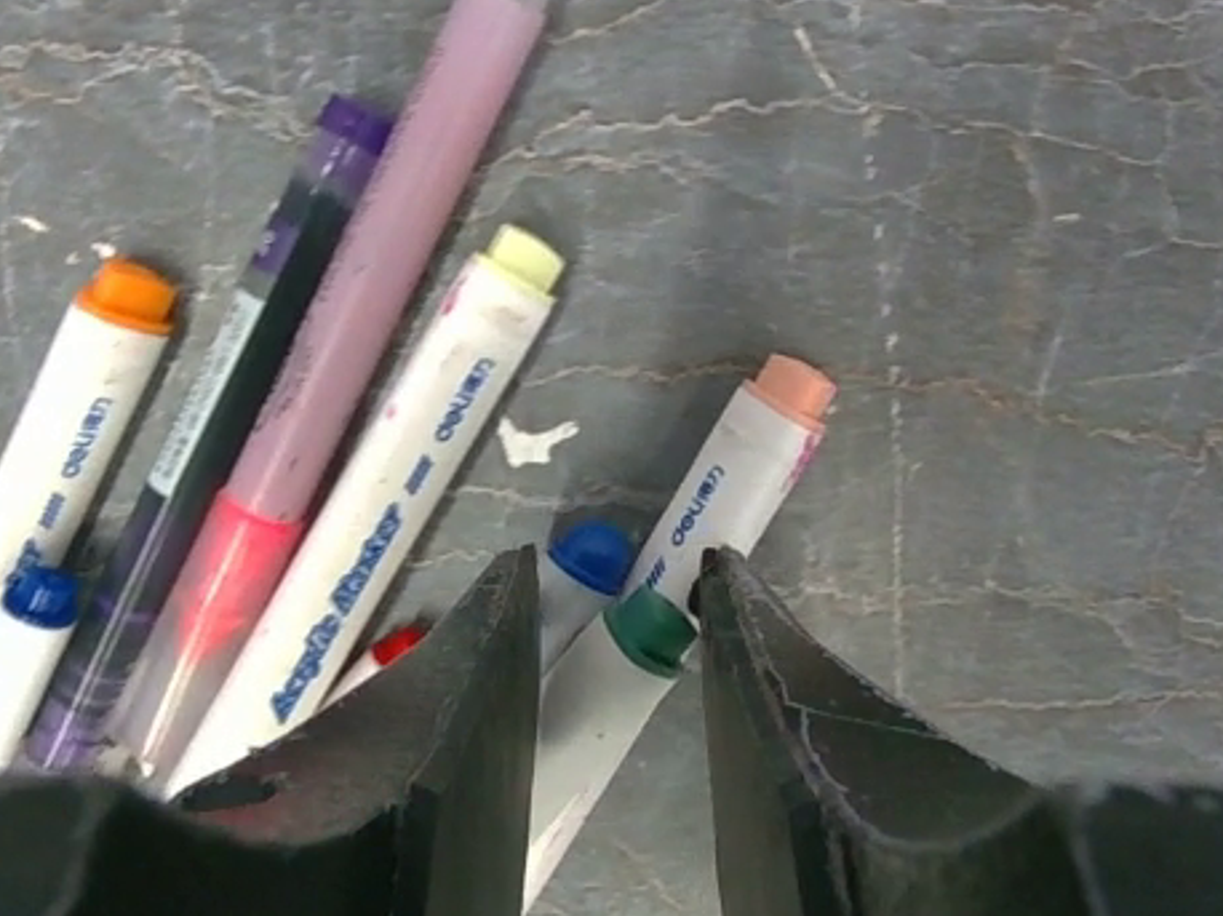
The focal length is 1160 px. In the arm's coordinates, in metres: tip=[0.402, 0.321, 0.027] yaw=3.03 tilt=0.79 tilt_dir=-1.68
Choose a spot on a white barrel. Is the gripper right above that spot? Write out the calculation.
White barrel: pixel (92, 380)
Spot straight below the gripper: (620, 556)
Error right in the picture ≈ -0.070 m
Error up in the picture ≈ 0.024 m
Picture right, in the arm's axes = (cos(yaw), sin(yaw)) = (cos(3.03), sin(3.03)) = (-0.994, 0.111)
Picture up, in the arm's axes = (-sin(yaw), cos(yaw)) = (-0.111, -0.994)
Move = error right × picture right + error up × picture up = -0.070 × (-0.994, 0.111) + 0.024 × (-0.111, -0.994) = (0.067, -0.032) m
Target = tip + move = (0.402, 0.321) + (0.067, -0.032) = (0.469, 0.289) m
Length of the move = √(0.067² + (-0.032)²) = 0.074 m
Lined up (within 0.02 m)? 0.074 ≥ 0.02, so no
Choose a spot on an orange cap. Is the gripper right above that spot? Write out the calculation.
Orange cap: pixel (132, 295)
Spot straight below the gripper: (620, 556)
Error right in the picture ≈ -0.064 m
Error up in the picture ≈ 0.036 m
Picture right, in the arm's axes = (cos(yaw), sin(yaw)) = (cos(3.03), sin(3.03)) = (-0.994, 0.111)
Picture up, in the arm's axes = (-sin(yaw), cos(yaw)) = (-0.111, -0.994)
Move = error right × picture right + error up × picture up = -0.064 × (-0.994, 0.111) + 0.036 × (-0.111, -0.994) = (0.060, -0.043) m
Target = tip + move = (0.402, 0.321) + (0.060, -0.043) = (0.462, 0.278) m
Length of the move = √(0.060² + (-0.043)²) = 0.074 m
Lined up (within 0.02 m)? 0.074 ≥ 0.02, so no
